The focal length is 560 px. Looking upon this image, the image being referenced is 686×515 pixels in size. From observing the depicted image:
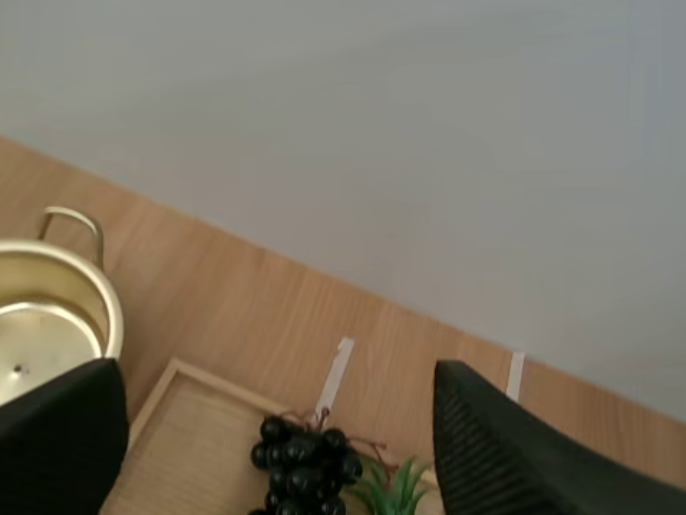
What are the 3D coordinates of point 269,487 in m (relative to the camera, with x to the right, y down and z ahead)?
(-0.056, 0.175, 0.431)

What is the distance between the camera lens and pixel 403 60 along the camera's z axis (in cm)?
34.6

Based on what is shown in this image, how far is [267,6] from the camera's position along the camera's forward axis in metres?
0.35

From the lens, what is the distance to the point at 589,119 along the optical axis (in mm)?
337

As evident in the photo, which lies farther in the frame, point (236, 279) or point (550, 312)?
point (236, 279)

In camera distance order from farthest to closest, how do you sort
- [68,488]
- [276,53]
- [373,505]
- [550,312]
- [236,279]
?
[236,279] > [550,312] > [373,505] > [276,53] > [68,488]

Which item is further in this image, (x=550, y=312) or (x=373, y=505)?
(x=550, y=312)

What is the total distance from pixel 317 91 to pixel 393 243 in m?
0.16

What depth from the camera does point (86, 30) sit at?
0.41 metres

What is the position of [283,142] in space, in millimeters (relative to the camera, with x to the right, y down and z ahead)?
(-47, -92, 439)

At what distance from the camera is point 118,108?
472 mm

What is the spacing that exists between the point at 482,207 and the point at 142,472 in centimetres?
32.2

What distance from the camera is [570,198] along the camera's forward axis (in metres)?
0.39

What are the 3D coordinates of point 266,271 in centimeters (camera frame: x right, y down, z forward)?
(-7.5, 1.3, 54.4)

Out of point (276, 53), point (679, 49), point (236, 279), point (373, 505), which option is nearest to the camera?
point (679, 49)

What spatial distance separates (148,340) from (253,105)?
22.1 centimetres

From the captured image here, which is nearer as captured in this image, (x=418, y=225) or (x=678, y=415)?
(x=418, y=225)

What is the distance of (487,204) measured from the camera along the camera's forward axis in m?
0.42

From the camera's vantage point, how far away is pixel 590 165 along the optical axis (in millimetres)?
363

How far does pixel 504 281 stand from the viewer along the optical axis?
482mm

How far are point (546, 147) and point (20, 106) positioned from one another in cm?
46.9

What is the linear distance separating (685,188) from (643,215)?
3.4 cm

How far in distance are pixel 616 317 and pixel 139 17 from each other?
0.45m
